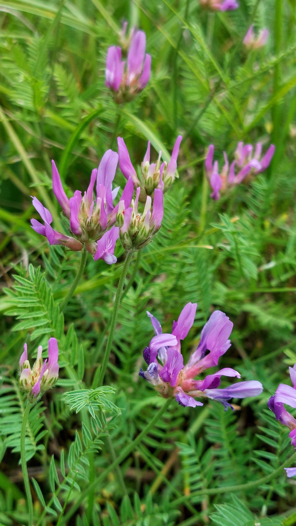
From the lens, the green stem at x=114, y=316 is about 0.184 m away.
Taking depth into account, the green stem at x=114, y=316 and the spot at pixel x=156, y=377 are 0.022 m apart.
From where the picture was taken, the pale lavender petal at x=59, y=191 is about 0.189 m away.
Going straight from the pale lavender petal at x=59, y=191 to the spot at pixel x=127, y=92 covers 0.074 m.
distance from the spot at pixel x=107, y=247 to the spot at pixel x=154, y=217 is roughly 0.016 m
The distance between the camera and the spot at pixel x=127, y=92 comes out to 0.249 m.
